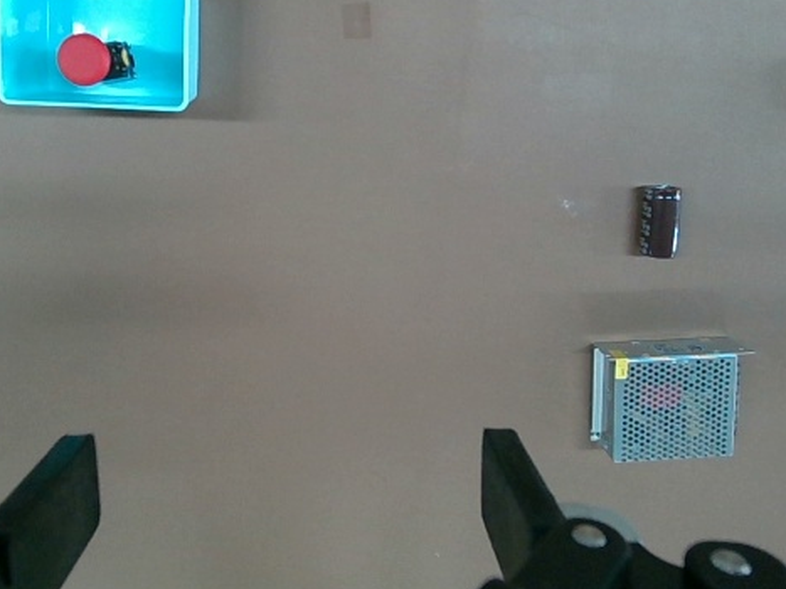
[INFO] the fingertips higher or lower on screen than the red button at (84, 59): lower
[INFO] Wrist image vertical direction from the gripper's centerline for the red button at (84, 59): up
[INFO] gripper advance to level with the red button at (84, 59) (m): 0.329
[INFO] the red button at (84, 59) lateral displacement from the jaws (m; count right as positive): -0.175
